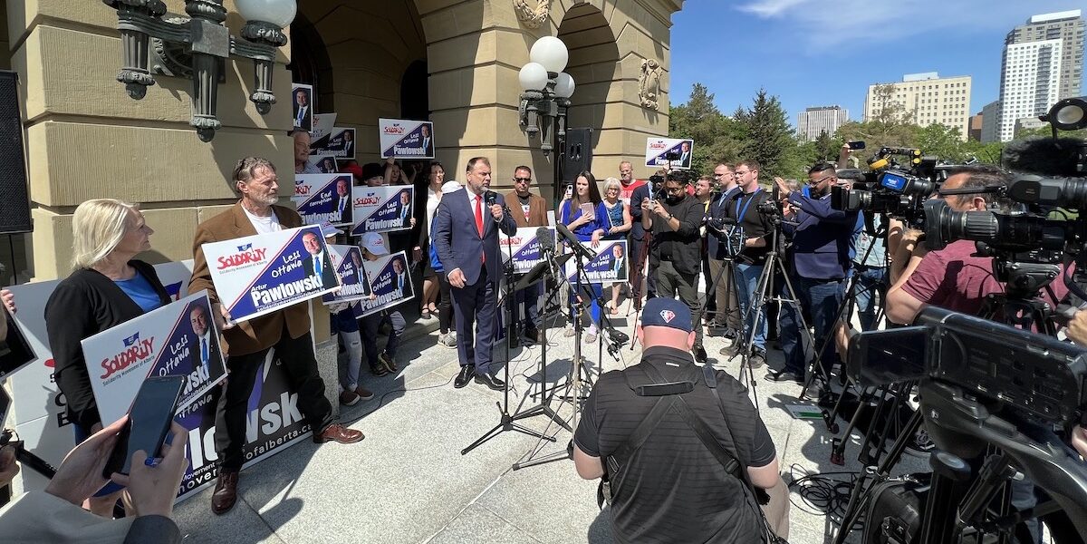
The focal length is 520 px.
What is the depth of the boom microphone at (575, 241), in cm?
369.7
